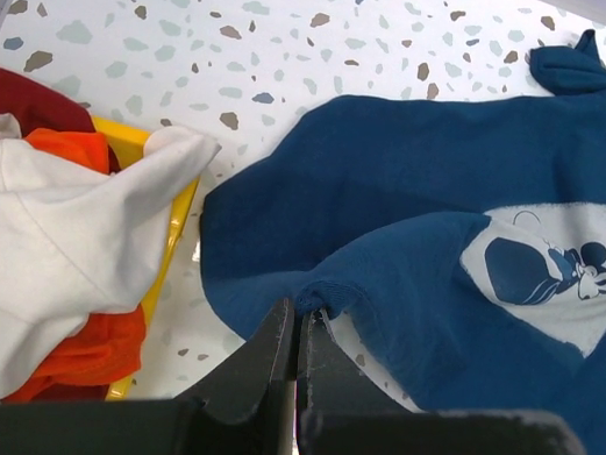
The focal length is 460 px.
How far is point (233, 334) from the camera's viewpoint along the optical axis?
1.269 feet

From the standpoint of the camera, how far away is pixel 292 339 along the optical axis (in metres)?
0.111

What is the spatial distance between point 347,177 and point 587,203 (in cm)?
24.1

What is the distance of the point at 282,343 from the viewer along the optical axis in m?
0.102

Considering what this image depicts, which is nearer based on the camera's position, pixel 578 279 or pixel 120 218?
pixel 120 218

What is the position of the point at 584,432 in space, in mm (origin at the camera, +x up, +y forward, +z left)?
(-189, 399, -260)

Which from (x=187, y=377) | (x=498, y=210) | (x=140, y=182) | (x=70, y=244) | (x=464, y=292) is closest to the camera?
(x=70, y=244)

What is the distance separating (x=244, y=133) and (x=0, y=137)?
18.8 cm

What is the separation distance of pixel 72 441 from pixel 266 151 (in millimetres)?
397

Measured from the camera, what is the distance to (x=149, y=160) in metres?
0.296

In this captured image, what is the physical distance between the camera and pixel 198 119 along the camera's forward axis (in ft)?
1.367

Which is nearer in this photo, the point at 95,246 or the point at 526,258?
the point at 95,246

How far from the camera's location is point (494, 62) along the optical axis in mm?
471

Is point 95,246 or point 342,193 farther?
point 342,193

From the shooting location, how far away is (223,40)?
1.423 ft

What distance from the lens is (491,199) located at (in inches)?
17.10

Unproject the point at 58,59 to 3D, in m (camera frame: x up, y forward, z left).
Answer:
(0.148, 0.409, 0.215)

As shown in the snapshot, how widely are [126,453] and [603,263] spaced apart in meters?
0.489

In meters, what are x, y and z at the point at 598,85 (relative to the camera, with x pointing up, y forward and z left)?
(0.147, 0.454, -0.307)

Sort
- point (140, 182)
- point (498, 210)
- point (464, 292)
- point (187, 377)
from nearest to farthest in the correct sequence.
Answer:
point (140, 182) < point (187, 377) < point (464, 292) < point (498, 210)

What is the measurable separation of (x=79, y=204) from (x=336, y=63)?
0.286 metres

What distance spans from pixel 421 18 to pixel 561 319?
13.08 inches

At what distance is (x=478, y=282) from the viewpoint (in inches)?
15.78
